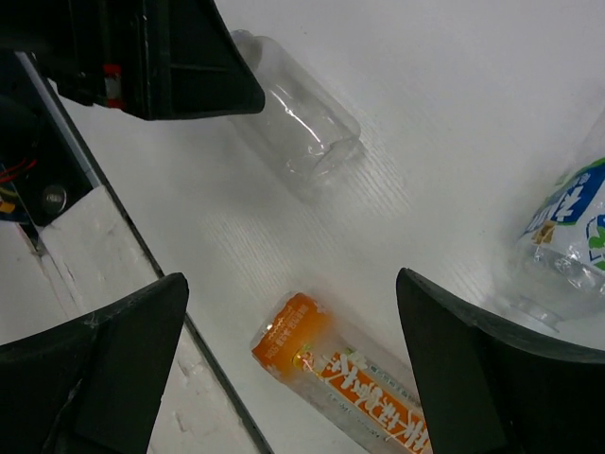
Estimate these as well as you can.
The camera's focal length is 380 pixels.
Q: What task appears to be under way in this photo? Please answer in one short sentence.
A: A gripper appears to be positioned to handle bottles on a tabletop.
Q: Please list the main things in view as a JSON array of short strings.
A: ["orange bottle", "bottle with blue, white and green label", "clear transparent container", "pale tabletop", "black gripper parts"]
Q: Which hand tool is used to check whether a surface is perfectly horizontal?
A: A spirit level
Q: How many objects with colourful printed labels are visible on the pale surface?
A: Two objects
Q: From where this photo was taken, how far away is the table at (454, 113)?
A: around 30.9 centimetres
